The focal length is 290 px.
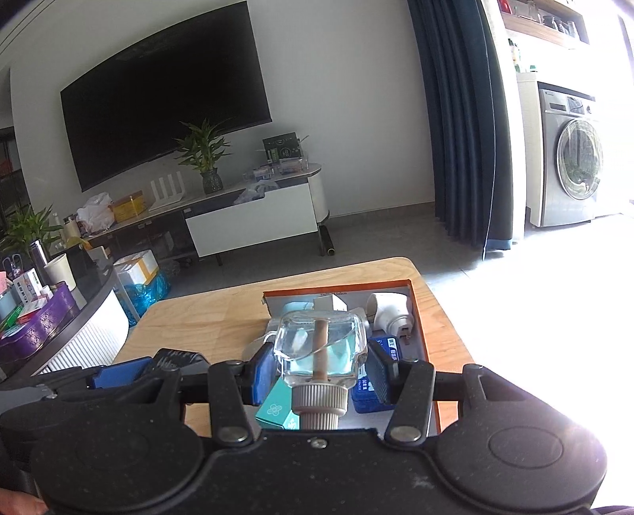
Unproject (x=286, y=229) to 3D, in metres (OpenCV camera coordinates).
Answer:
(-0.146, -0.218, 1.317)

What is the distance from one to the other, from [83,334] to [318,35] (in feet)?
5.559

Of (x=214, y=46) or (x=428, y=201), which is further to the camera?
(x=428, y=201)

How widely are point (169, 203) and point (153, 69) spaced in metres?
0.828

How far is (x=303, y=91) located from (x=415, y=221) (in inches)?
38.87

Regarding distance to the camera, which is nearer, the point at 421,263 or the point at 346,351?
the point at 346,351

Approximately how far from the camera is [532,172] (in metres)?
1.225

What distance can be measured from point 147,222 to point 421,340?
4.911 feet

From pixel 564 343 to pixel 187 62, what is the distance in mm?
2117

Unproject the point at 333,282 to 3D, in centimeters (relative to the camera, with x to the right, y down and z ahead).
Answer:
(2.6, 0.8, 54.0)

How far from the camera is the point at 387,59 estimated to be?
1.266 m

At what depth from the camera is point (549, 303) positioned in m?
0.868

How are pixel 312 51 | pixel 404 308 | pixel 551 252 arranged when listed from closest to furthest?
pixel 404 308, pixel 551 252, pixel 312 51

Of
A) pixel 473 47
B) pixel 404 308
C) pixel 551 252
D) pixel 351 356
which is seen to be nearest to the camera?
pixel 351 356

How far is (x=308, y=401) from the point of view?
0.343ft

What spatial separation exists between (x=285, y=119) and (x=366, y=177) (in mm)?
575

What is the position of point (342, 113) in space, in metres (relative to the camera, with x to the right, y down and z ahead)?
(0.130, -0.900, 1.442)

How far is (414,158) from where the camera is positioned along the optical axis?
1.571 metres

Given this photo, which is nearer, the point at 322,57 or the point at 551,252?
the point at 551,252

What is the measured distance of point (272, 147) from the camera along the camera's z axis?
1475 mm

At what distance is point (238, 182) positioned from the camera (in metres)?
1.488

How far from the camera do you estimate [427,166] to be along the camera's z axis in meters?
1.593

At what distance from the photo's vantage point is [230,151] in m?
1.511
